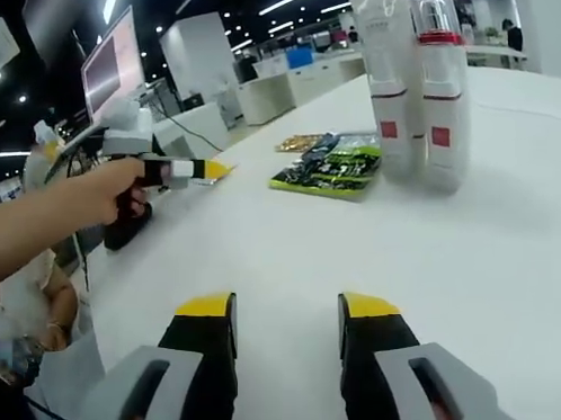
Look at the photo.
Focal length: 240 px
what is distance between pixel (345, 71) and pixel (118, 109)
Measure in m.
~2.53 m.
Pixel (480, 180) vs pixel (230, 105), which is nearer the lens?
Pixel (480, 180).
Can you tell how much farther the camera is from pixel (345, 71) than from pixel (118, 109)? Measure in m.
~1.94 m.
